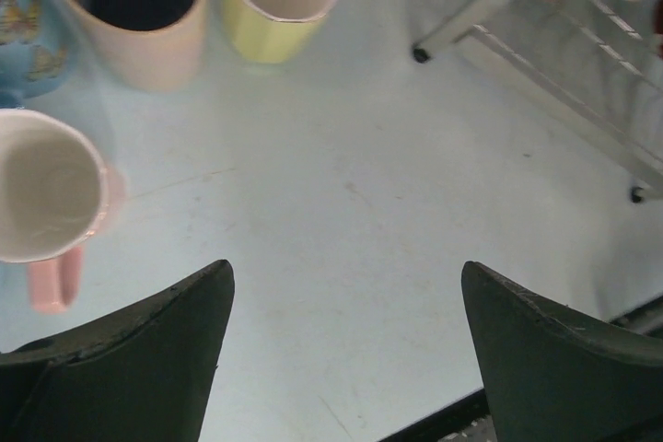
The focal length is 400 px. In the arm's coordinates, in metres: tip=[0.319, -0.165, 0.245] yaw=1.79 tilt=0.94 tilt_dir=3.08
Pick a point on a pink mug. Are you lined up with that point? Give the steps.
Pink mug: at (40, 188)
Where the gripper would land if lowered straight down: (260, 244)
Gap right in the image ~ -0.163 m
Gap up in the image ~ 0.047 m
Image right, in the arm's axes = (cos(yaw), sin(yaw)) = (cos(1.79), sin(1.79)) = (-0.217, 0.976)
Image up, in the arm's axes = (-sin(yaw), cos(yaw)) = (-0.976, -0.217)
Move = gap right * image right + gap up * image up = -0.163 * (-0.217, 0.976) + 0.047 * (-0.976, -0.217) = (-0.011, -0.169) m
Target = tip + move = (0.319, -0.165) + (-0.011, -0.169) = (0.308, -0.334) m
Length of the move = sqrt((-0.011)**2 + (-0.169)**2) = 0.169 m
Lined up (within 0.02 m)? 0.169 >= 0.02, so no
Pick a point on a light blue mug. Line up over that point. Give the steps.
Light blue mug: at (16, 45)
Where the gripper would land if lowered straight down: (260, 244)
Gap right in the image ~ -0.155 m
Gap up in the image ~ 0.127 m
Image right, in the arm's axes = (cos(yaw), sin(yaw)) = (cos(1.79), sin(1.79)) = (-0.217, 0.976)
Image up, in the arm's axes = (-sin(yaw), cos(yaw)) = (-0.976, -0.217)
Move = gap right * image right + gap up * image up = -0.155 * (-0.217, 0.976) + 0.127 * (-0.976, -0.217) = (-0.090, -0.179) m
Target = tip + move = (0.319, -0.165) + (-0.090, -0.179) = (0.229, -0.344) m
Length of the move = sqrt((-0.090)**2 + (-0.179)**2) = 0.200 m
Lined up before the move (within 0.02 m)? 0.200 >= 0.02, so no
